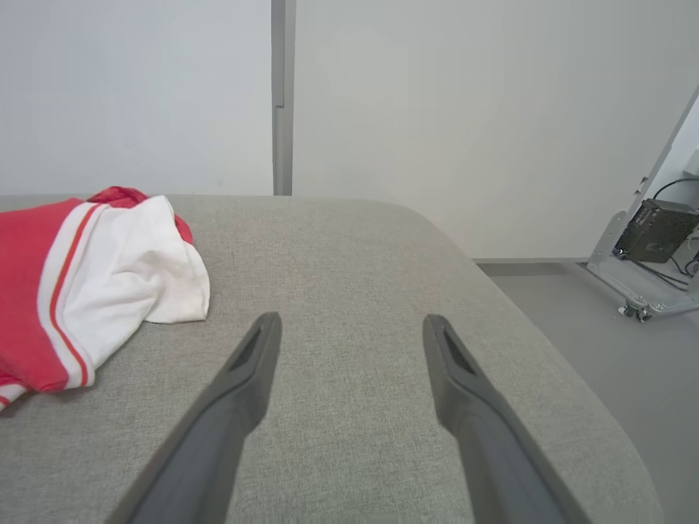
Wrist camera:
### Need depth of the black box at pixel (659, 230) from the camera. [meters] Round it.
roughly 1.18 m

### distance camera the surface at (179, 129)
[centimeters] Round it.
roughly 61 cm

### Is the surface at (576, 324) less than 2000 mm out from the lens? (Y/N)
Y

